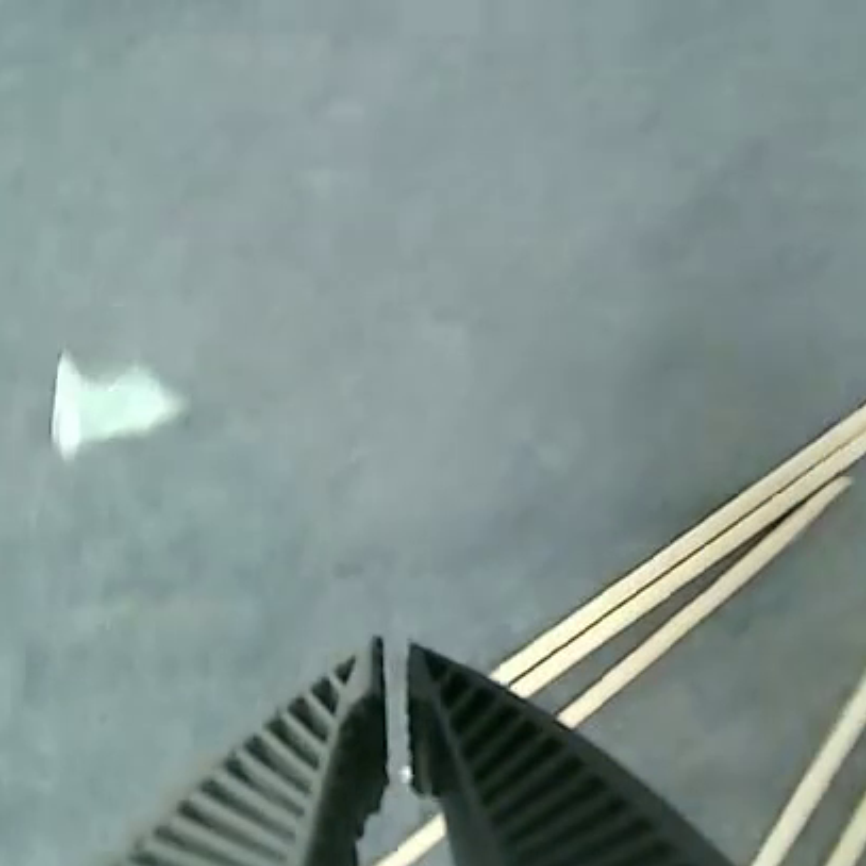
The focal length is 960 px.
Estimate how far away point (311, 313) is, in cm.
25.0
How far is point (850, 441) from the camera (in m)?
0.255
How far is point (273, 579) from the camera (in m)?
0.253
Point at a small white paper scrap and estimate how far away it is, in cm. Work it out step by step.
Position in the image: (109, 403)
Edge pixels: (52, 403), (165, 423)
Size in pixels = sqrt((165 - 52)^2 + (423 - 403)^2) = 115 px
Physical size ≈ 2.9 cm
Distance from the camera = focal length * physical size / size in pixels = 960 * 2.9 / 115 = 24.2 cm
